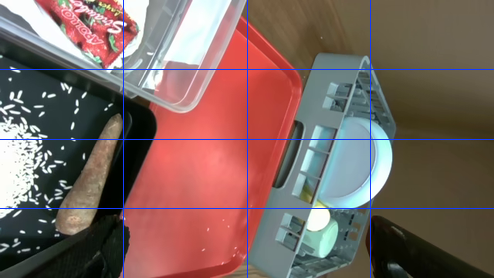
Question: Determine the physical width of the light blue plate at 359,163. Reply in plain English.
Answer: Around 0.102 m, I'd say.

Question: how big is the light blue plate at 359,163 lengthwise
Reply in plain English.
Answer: 0.162 m.

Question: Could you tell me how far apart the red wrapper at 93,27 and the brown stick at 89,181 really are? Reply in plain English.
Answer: I get 0.144 m.

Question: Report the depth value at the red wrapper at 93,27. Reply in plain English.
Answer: Around 0.215 m.

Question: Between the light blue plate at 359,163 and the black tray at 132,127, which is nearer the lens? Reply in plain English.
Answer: The black tray, it seems.

